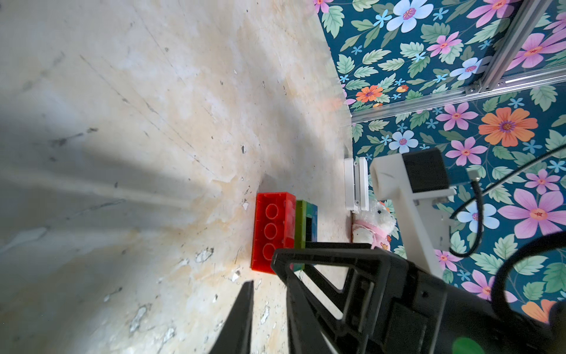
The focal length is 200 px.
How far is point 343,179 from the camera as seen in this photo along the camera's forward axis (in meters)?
0.569

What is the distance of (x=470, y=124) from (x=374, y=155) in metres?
0.299

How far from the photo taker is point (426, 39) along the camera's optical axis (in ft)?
1.694

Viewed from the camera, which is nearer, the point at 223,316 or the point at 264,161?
the point at 223,316

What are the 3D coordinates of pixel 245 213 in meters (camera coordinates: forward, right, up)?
(0.173, -0.024, -0.028)

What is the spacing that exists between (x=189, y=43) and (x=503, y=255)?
0.871 meters

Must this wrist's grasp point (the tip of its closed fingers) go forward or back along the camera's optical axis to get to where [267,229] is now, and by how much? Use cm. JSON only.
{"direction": "forward", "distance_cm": 7.9}

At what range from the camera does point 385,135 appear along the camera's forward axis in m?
0.789

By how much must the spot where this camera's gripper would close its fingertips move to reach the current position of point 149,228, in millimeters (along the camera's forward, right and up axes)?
(8, -65, 26)

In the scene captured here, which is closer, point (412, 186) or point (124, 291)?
point (124, 291)

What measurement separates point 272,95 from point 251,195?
11.5 centimetres

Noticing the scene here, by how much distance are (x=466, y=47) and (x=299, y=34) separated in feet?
1.740

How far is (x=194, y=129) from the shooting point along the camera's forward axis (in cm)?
13.1

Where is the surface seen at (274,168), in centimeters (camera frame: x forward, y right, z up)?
(21.9, 0.1, 1.0)

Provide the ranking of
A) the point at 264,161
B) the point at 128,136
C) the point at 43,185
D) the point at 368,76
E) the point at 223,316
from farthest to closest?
the point at 368,76 → the point at 264,161 → the point at 223,316 → the point at 128,136 → the point at 43,185

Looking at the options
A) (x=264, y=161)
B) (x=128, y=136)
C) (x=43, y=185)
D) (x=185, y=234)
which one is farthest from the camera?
(x=264, y=161)

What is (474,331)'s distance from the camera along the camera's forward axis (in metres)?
0.111

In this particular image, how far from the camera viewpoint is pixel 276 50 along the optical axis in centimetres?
24.5

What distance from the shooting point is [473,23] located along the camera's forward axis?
47.3cm

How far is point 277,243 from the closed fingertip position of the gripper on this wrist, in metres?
0.075

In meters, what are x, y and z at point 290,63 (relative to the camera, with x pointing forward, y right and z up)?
(0.282, 0.025, 0.153)

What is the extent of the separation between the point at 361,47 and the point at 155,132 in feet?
2.026

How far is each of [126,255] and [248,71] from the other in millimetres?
167

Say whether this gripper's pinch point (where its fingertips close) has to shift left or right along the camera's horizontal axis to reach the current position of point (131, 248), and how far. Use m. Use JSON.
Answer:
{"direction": "left", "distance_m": 0.069}

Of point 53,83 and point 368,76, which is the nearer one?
point 53,83

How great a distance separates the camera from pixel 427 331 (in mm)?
105

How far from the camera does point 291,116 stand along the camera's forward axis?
10.79 inches
